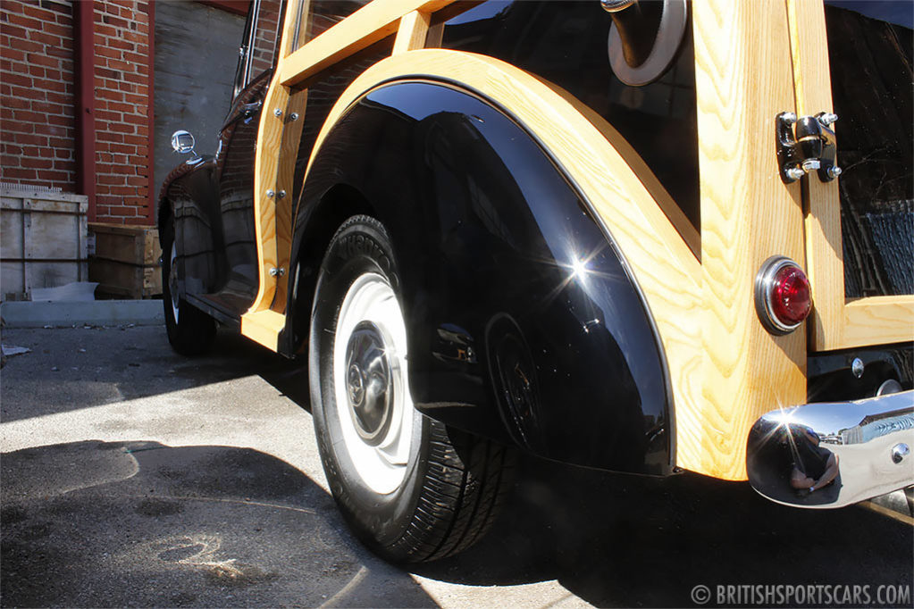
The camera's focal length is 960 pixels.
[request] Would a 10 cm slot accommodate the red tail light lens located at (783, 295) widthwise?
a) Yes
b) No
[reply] a) Yes
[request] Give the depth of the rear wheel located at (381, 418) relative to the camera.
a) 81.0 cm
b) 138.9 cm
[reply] b) 138.9 cm
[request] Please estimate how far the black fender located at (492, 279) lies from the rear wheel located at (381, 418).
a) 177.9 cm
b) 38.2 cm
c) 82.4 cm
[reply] b) 38.2 cm
